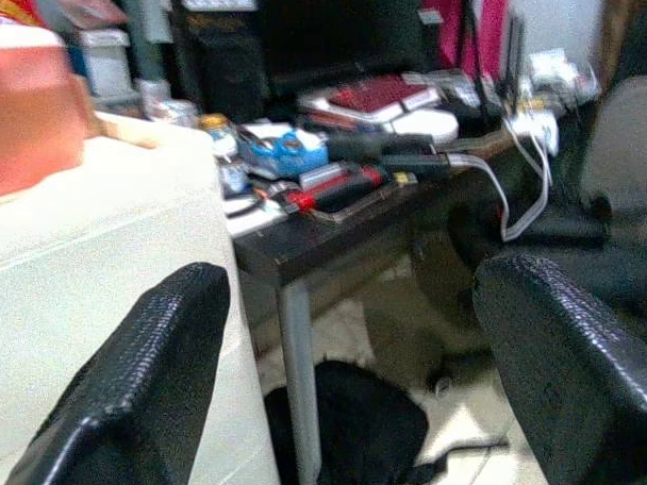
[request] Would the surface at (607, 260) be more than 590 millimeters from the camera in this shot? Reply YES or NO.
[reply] YES
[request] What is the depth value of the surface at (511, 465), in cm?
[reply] ~91.5 centimeters
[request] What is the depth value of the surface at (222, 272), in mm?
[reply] ~96 millimeters
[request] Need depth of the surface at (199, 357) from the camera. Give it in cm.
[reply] ~8.1 centimeters
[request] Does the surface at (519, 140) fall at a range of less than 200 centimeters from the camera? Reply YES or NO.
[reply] YES
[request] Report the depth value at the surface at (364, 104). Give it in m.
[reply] ~0.856 meters
